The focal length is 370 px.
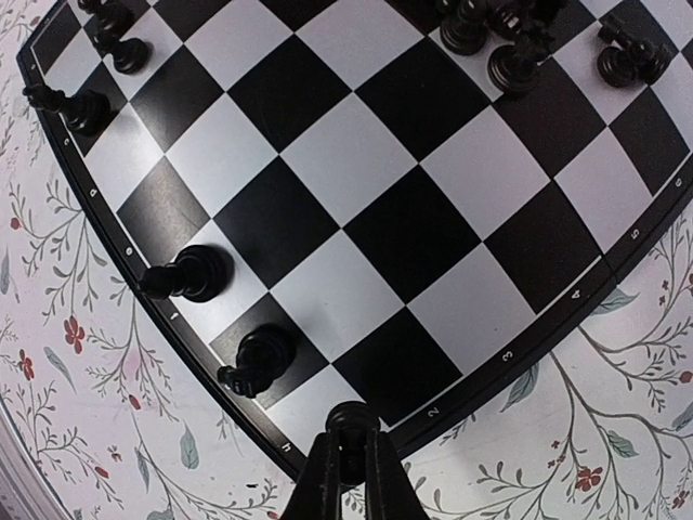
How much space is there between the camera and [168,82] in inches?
4.62

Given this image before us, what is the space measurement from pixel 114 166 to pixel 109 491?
18.8cm

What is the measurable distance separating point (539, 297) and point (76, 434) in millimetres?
245

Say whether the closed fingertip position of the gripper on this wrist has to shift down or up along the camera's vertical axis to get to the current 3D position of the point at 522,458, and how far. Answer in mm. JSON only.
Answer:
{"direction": "down", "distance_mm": 35}

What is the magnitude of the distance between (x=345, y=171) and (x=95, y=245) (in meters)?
0.12

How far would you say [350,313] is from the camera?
0.12 metres

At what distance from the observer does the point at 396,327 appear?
0.381 feet

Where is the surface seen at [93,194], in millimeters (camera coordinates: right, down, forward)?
(-104, -26, 125)

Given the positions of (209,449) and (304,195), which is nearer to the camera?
(304,195)

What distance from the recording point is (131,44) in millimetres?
111

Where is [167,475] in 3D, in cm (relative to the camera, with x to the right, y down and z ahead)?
(-9.3, 11.2, 15.2)

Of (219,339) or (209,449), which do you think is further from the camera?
(209,449)

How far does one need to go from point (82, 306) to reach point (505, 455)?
0.21m

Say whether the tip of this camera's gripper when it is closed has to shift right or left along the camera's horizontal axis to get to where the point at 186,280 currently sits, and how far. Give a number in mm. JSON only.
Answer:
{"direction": "left", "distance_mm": 50}

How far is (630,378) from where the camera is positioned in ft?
0.41

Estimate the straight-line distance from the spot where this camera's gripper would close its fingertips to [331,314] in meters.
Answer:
0.04

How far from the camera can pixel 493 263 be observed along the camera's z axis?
111mm

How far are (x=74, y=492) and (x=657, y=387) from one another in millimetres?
345

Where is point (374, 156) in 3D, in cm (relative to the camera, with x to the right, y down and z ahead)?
(0.8, -3.1, 11.2)

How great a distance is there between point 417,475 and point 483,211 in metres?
0.11

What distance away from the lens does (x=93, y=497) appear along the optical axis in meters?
0.16

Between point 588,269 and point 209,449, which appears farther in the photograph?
point 209,449

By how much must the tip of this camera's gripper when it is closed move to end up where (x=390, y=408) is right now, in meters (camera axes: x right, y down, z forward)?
(0.013, -0.001, 0.025)

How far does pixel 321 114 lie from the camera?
11.3 centimetres

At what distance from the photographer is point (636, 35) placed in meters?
0.10
